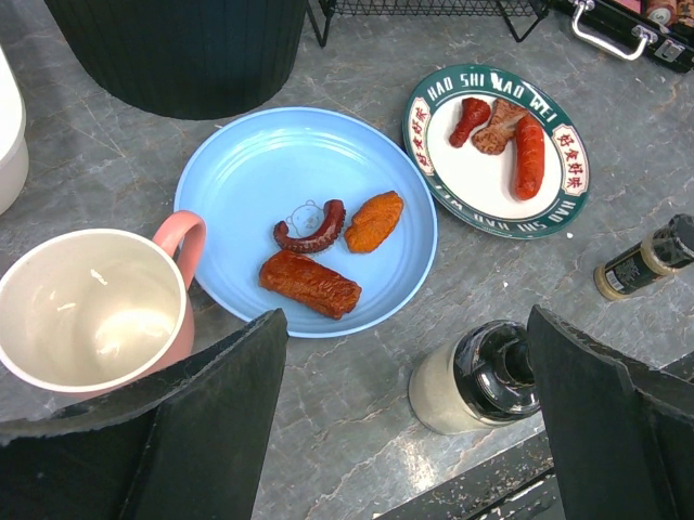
Which half of the frame is the worse place to drop a tool that must not touch the pink-handled mug, left or right? left
When adding a border on one side to centre the pink-handled mug, which side is left without a border, left or right? right
